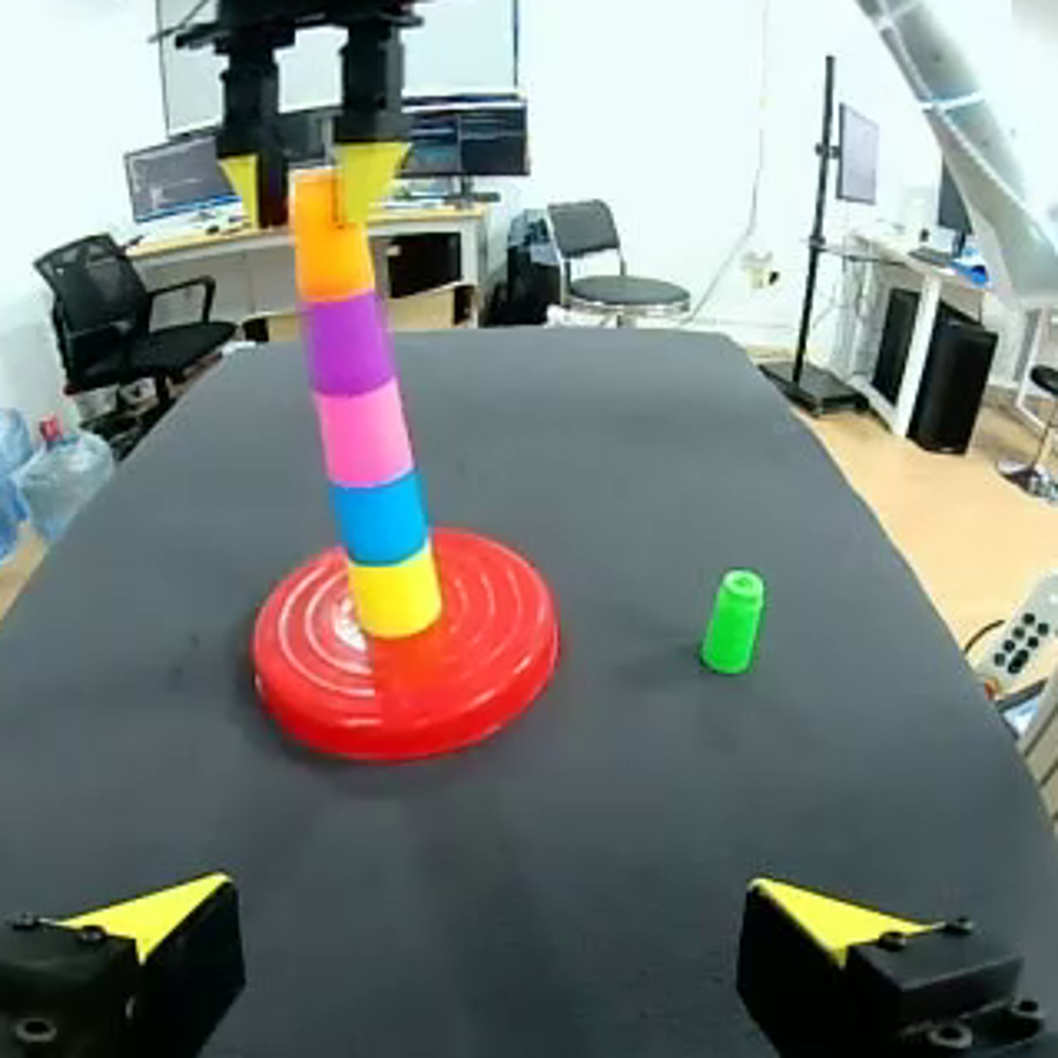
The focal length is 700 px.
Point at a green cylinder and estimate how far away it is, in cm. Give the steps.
Pixel: (727, 625)
Edges: (721, 675), (748, 568)
Size in the image = √((748 − 721)² + (675 − 568)²) = 110 px
Actual size ≈ 6.1 cm
Distance from the camera = focal length × actual size / size in the image = 700 × 6.1 / 110 = 38.8 cm
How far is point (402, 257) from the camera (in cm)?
268.1
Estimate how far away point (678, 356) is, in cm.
76.5
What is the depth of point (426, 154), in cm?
245.5
